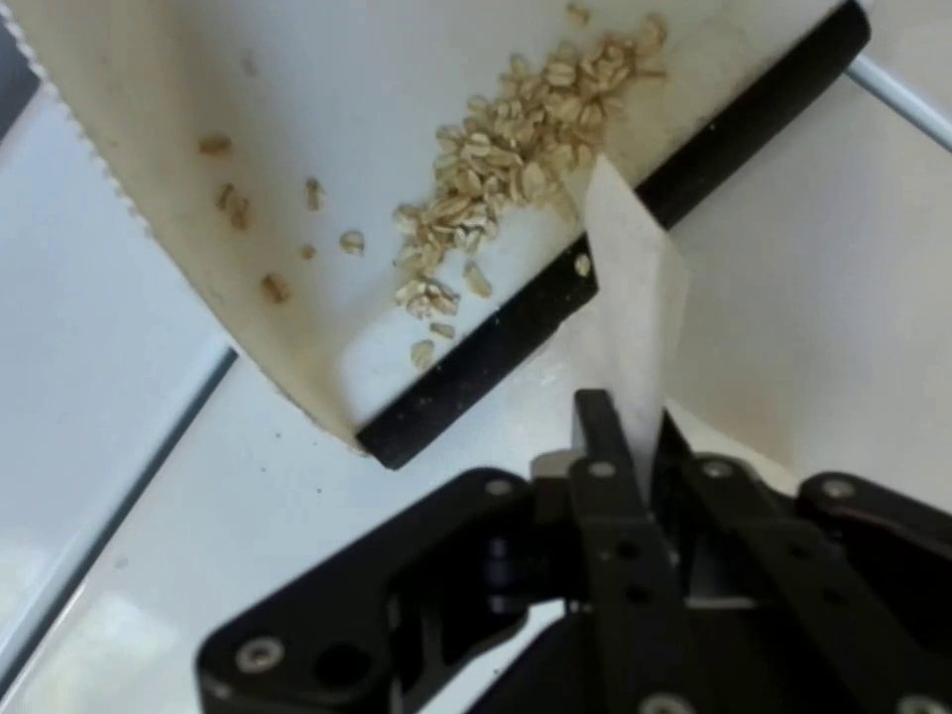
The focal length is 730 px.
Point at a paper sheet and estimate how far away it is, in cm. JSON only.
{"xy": [641, 271], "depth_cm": 16.1}
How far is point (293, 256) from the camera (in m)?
0.211
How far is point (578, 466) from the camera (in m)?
0.129
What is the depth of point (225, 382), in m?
0.213
